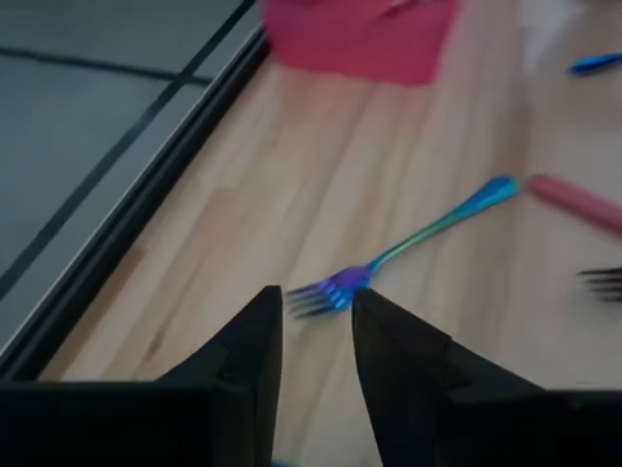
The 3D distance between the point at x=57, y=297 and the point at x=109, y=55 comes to 2.271 m.
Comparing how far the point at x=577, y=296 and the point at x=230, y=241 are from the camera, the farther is the point at x=230, y=241.
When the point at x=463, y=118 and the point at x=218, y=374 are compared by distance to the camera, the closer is the point at x=218, y=374.
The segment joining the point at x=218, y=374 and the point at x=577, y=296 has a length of 0.282 m.
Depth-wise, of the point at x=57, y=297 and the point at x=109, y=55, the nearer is the point at x=57, y=297.
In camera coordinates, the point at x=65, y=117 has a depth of 1.858 m.
